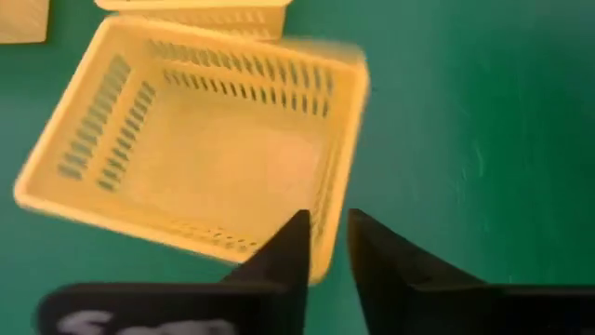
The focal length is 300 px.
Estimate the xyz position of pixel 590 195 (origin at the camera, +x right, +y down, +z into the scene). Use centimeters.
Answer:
(19.7, 1.8, 20.1)

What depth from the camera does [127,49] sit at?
0.166 m

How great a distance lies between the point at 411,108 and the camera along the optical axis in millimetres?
214

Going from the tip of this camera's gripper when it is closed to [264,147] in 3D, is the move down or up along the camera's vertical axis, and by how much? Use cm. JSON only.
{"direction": "up", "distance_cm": 3.2}

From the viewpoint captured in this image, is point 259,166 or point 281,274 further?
point 259,166

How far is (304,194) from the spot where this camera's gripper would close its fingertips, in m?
0.077

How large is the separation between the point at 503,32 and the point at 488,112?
0.209 feet

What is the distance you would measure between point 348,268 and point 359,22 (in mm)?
179

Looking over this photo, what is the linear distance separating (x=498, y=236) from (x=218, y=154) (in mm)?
194

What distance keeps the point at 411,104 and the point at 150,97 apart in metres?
0.179

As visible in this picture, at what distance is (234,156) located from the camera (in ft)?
0.630

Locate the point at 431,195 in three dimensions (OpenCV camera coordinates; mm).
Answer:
(91, 18, 205)

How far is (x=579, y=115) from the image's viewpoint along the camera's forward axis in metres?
0.209

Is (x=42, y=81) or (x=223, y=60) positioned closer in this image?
(x=223, y=60)

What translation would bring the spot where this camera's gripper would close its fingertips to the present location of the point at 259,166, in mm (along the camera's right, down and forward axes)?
(-35, -21, 81)

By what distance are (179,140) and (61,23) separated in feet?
0.494

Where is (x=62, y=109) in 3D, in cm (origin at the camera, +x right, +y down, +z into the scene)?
(-11.1, -2.8, 14.0)

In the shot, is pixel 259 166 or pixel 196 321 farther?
pixel 259 166

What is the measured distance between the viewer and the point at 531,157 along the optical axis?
20.6 centimetres

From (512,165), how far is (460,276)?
187 mm

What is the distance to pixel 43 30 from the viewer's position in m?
0.226

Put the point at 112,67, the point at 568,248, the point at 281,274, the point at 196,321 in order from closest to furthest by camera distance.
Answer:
the point at 196,321 → the point at 281,274 → the point at 112,67 → the point at 568,248

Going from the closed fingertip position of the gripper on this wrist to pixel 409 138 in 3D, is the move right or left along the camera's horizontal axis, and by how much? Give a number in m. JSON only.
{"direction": "right", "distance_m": 0.068}

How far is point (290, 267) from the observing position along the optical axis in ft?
0.210

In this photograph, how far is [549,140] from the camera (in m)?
0.207

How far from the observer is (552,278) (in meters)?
0.194

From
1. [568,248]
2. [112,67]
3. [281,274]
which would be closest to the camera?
[281,274]
